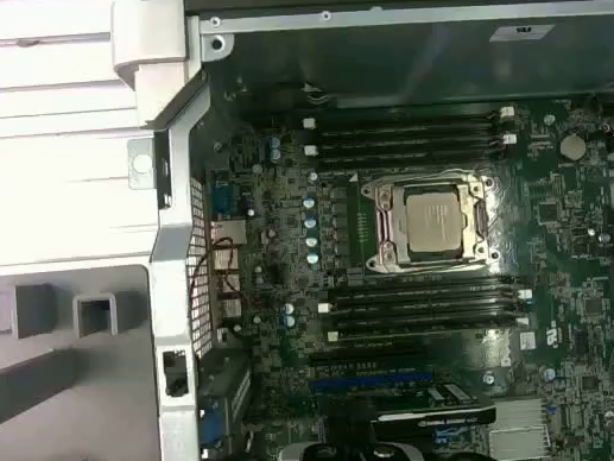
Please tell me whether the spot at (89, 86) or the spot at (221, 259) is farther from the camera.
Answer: the spot at (89, 86)
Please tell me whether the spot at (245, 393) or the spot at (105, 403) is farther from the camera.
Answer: the spot at (105, 403)
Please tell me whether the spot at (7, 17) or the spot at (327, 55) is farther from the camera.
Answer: the spot at (7, 17)
